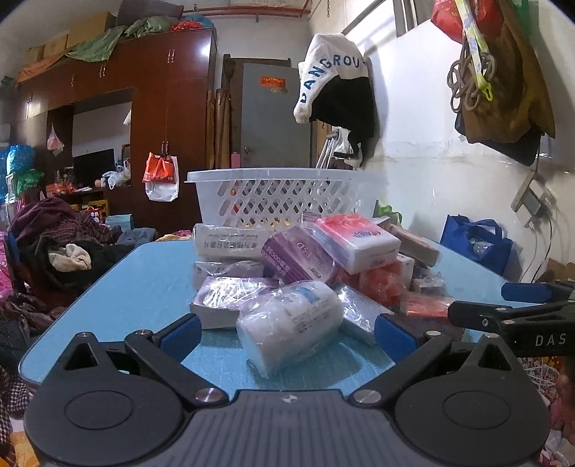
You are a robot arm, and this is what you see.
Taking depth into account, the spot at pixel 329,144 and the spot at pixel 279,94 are 113 cm apart.
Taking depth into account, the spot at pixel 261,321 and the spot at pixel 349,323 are 7 cm apart.
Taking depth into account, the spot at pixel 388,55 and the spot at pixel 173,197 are 210 cm apart.
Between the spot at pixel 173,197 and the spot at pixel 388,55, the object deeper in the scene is the spot at pixel 173,197.
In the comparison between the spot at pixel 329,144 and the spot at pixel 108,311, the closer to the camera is the spot at pixel 108,311.
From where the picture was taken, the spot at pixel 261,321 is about 16 cm away.
